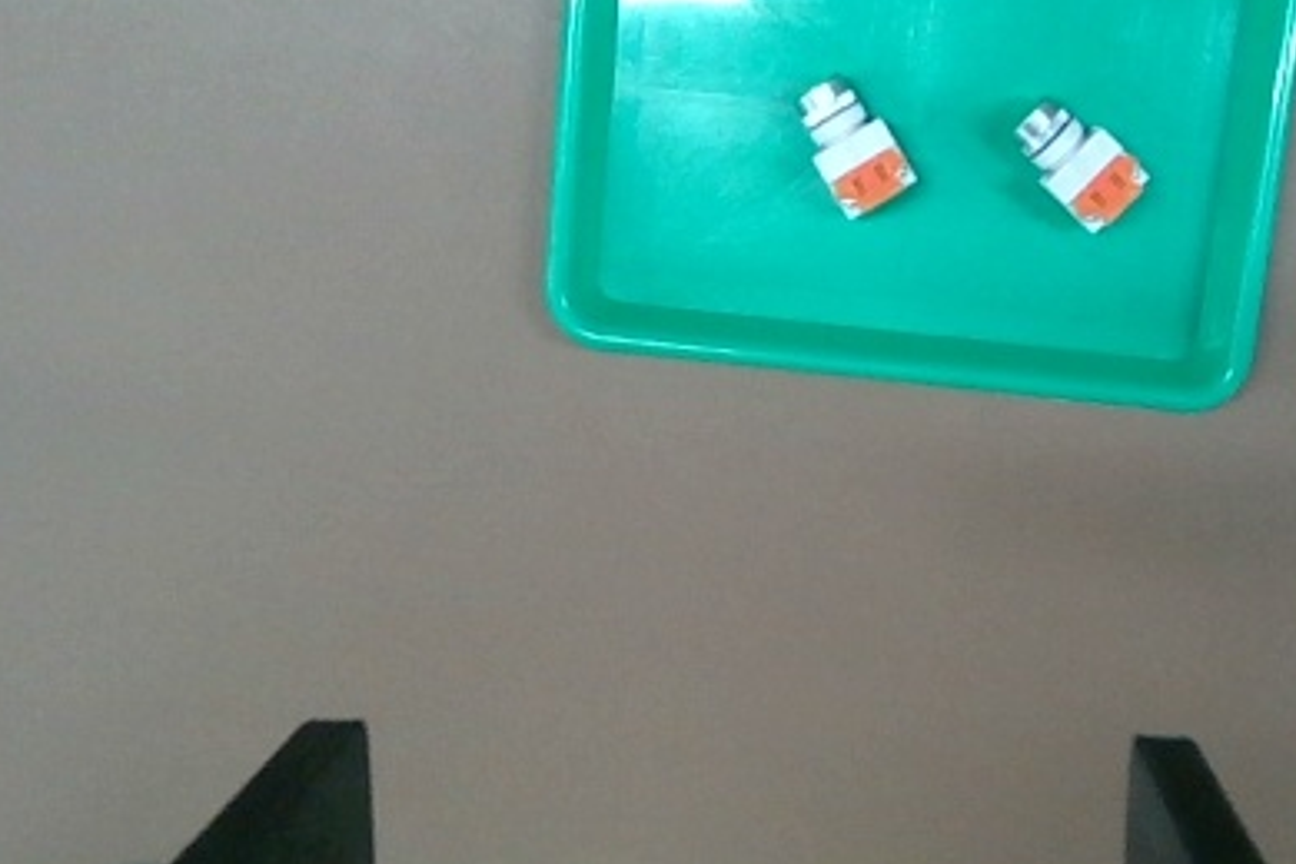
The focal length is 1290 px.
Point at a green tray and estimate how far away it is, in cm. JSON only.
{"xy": [756, 211], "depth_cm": 63.1}
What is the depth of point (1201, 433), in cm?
64.4
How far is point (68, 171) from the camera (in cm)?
63.4
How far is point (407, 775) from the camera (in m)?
0.685
